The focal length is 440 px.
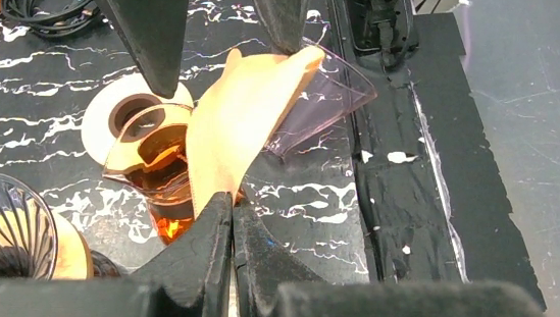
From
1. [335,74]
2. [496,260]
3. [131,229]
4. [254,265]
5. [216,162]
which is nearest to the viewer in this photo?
[254,265]

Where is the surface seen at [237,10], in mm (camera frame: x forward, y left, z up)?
(542, 54, 184)

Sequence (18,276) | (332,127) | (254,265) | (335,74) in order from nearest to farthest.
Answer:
(254,265), (18,276), (332,127), (335,74)

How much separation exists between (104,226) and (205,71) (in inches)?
8.05

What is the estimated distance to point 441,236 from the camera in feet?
1.292

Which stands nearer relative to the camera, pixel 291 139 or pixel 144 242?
pixel 144 242

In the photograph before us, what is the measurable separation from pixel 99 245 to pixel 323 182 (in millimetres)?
220

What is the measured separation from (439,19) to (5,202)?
46.9 cm

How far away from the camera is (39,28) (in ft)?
1.759

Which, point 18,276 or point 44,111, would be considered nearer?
point 18,276

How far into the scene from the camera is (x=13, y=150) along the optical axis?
0.462 metres

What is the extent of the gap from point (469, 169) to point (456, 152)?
0.020 metres

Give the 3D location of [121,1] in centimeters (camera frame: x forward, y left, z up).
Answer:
(21.8, 8.1, 8.1)

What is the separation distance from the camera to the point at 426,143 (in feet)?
1.437

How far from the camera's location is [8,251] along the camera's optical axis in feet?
0.937

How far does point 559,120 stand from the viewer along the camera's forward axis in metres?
0.441

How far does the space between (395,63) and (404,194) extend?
150 mm

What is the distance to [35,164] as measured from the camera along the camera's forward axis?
0.452m

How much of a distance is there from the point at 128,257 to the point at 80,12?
336mm

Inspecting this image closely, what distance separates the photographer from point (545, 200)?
40.4 centimetres

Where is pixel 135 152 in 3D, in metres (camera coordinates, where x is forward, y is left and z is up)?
(0.337, 0.114, 0.005)

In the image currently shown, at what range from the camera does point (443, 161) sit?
16.74 inches

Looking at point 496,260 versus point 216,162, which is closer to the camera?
point 216,162
